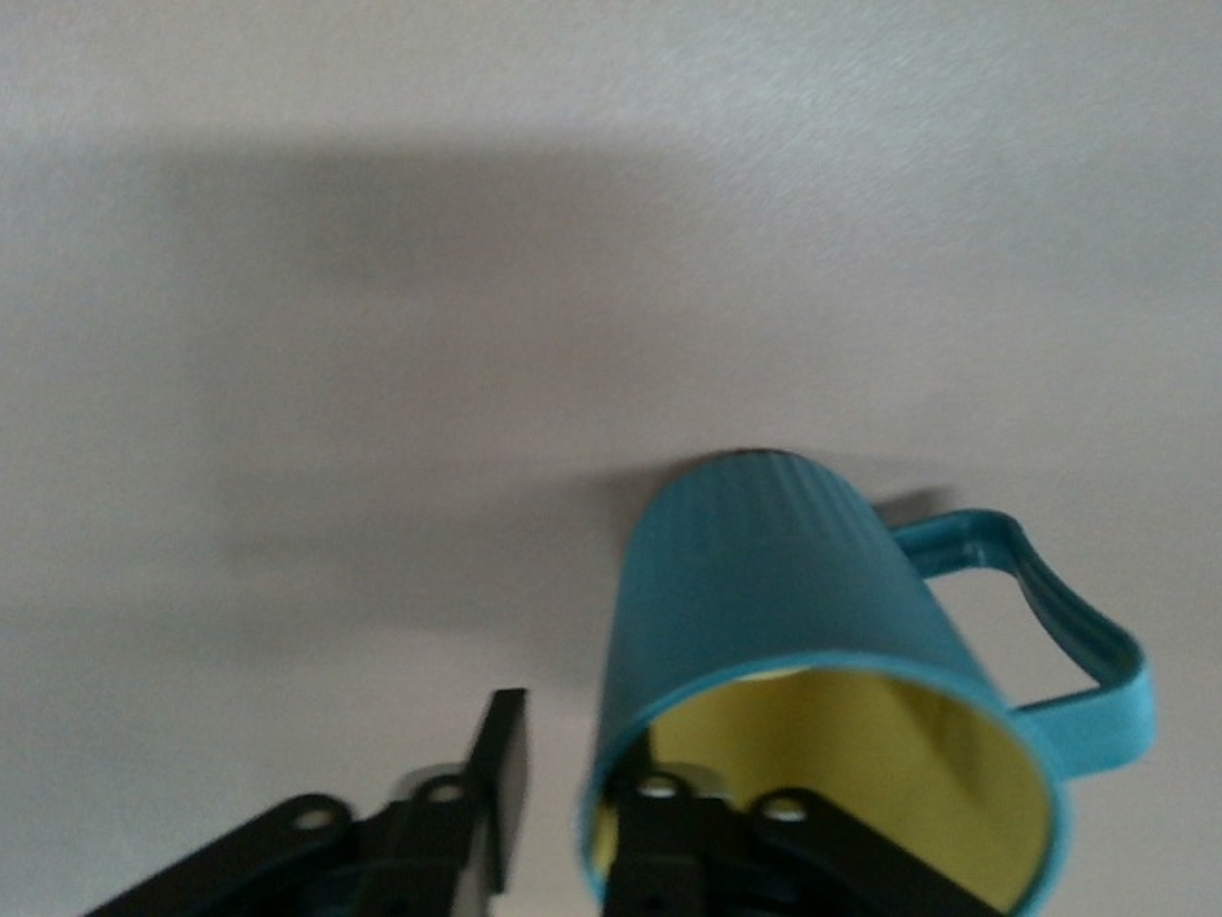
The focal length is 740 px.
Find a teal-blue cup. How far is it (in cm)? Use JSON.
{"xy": [787, 654], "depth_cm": 11.7}
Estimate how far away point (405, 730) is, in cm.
23.1
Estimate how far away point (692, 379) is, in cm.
19.1
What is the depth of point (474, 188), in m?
0.173
